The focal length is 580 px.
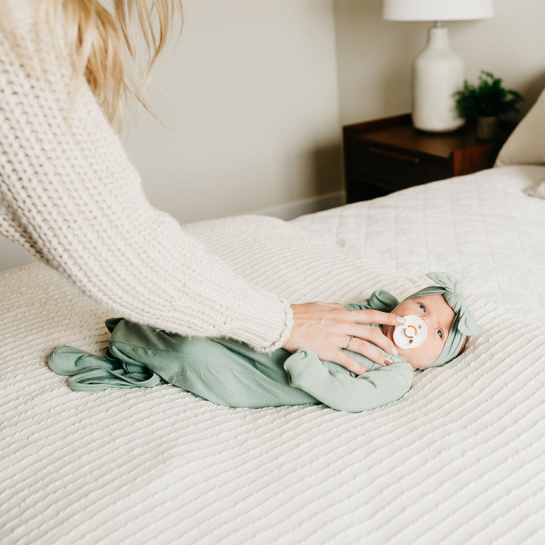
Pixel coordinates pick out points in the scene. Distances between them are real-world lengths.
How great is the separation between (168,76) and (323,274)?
1941mm

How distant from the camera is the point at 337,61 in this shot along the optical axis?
3.35 meters

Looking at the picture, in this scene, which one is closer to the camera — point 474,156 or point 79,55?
point 79,55

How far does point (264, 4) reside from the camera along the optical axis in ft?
9.89

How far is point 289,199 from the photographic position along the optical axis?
346 centimetres

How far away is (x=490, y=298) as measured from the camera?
4.21ft

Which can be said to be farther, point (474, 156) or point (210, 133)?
point (210, 133)

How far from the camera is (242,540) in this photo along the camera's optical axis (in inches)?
27.6

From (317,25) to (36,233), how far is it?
287cm

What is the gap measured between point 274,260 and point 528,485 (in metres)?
0.78

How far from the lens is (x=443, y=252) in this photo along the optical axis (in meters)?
1.48

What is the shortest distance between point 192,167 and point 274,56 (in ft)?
2.45

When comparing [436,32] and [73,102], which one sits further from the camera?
[436,32]

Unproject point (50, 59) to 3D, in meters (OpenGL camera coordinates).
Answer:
(-0.26, 0.25, -0.67)

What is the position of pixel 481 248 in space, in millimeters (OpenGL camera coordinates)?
(532, 62, -1477)

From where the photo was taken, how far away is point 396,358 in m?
1.04

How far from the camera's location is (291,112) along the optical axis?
10.8ft

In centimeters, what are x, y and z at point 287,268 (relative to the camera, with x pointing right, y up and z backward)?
(4, 1, -135)

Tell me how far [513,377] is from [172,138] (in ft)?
7.87

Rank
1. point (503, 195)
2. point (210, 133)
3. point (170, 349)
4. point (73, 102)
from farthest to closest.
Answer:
point (210, 133)
point (503, 195)
point (170, 349)
point (73, 102)

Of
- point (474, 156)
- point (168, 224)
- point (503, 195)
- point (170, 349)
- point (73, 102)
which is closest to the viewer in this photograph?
point (73, 102)

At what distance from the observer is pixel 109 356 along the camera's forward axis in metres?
1.08

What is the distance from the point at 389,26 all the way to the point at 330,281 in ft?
6.88
